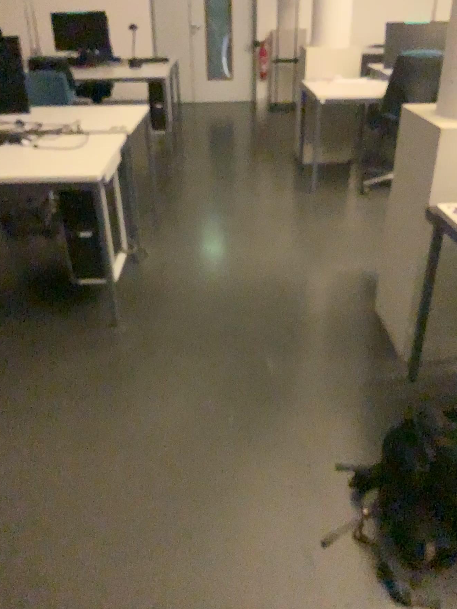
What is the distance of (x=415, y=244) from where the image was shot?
2308mm

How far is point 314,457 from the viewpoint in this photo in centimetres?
189

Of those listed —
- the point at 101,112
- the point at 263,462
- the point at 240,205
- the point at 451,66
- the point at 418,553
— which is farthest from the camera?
the point at 240,205

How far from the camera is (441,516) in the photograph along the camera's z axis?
4.92 ft

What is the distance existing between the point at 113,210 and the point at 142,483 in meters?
1.59

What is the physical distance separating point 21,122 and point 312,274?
1853mm

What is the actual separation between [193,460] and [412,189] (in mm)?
1350

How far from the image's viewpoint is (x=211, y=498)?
1.73 m

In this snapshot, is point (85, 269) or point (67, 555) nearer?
point (67, 555)

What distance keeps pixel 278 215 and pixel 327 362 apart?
6.10 feet

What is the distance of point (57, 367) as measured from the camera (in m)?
2.39

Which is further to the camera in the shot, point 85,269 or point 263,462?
point 85,269

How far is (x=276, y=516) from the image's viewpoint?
1669 millimetres

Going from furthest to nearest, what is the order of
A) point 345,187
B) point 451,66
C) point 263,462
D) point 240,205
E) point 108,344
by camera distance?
point 345,187 > point 240,205 > point 108,344 > point 451,66 > point 263,462

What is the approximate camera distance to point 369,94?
15.1ft

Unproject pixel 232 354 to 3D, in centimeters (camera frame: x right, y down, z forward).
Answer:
(2, 22, 246)

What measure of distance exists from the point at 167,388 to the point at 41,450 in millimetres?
538

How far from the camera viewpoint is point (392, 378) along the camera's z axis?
89.9 inches

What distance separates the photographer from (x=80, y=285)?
9.76 ft

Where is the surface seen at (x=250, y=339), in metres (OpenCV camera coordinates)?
(0.10, 0.16, 2.57)

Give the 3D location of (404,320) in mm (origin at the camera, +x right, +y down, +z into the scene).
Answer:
(763, 72, 2406)

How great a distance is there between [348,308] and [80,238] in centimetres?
135

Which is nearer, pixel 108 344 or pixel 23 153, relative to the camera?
pixel 108 344
